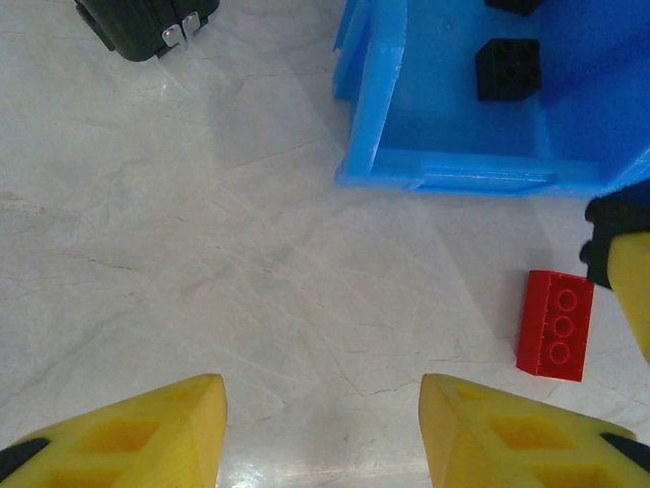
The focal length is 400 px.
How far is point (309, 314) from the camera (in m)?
0.243
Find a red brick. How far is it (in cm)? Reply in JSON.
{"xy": [555, 324], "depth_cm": 24.0}
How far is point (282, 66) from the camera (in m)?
0.247
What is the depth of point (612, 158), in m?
0.203
